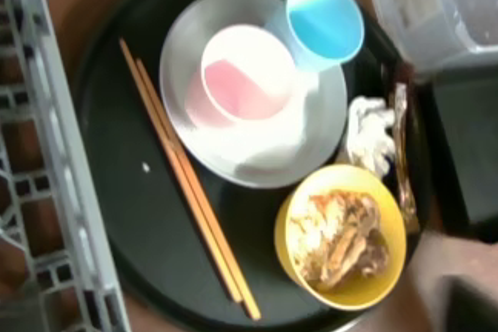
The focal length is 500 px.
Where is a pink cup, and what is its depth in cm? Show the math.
Pixel: (240, 88)
Endpoints: (199, 64), (288, 100)
Span in the image = √((288 - 199)² + (100 - 64)²) = 96 px
Physical span ≈ 7.5 cm
Distance from the camera = focal length · physical span / span in the image = 500 · 7.5 / 96 = 39.1 cm
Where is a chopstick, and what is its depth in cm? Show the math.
Pixel: (223, 258)
Endpoints: (124, 40), (251, 317)
Span in the image = √((251 - 124)² + (317 - 40)²) = 305 px
Physical span ≈ 25.9 cm
Distance from the camera = focal length · physical span / span in the image = 500 · 25.9 / 305 = 42.5 cm
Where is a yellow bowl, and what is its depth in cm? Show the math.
Pixel: (360, 291)
Endpoints: (295, 189), (392, 286)
Span in the image = √((392 - 295)² + (286 - 189)²) = 137 px
Physical span ≈ 11.7 cm
Distance from the camera = focal length · physical span / span in the image = 500 · 11.7 / 137 = 42.7 cm
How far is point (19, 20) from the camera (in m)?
0.39
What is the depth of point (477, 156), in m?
0.58
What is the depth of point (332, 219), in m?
0.46
